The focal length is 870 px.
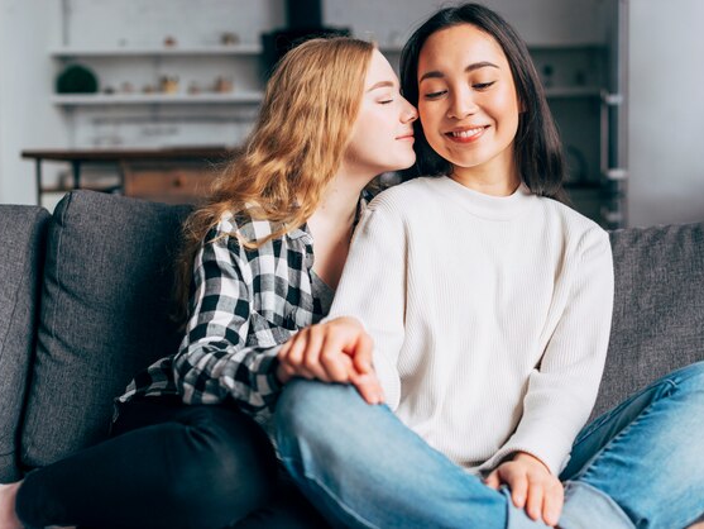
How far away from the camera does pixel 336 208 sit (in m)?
1.55

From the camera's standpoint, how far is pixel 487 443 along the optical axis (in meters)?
1.32

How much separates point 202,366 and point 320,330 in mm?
221

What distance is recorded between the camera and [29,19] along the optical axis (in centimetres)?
556

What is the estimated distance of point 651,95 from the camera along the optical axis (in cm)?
368

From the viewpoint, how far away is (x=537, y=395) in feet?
4.28

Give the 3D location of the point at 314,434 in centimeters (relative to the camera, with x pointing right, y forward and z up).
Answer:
(-5, 104, -20)

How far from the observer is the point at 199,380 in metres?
1.21

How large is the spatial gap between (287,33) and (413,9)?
3.35ft

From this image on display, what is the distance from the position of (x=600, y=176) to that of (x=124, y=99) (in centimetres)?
316

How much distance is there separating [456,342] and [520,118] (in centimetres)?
43

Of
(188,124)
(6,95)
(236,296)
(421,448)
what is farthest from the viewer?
(188,124)

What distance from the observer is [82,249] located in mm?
1539

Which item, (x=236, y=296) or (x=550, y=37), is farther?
(x=550, y=37)

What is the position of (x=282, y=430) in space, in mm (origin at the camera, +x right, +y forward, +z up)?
(-85, 1072, -204)

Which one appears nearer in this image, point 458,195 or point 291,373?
point 291,373

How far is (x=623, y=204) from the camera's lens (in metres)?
4.00

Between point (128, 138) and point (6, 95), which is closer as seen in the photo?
point (6, 95)

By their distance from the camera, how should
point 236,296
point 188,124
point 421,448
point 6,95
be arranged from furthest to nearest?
point 188,124
point 6,95
point 236,296
point 421,448

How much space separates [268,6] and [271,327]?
16.6 ft

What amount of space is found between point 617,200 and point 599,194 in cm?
119

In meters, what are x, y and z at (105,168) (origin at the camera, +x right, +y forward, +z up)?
(-1.75, 6.20, 0.68)

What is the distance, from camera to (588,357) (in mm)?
1354
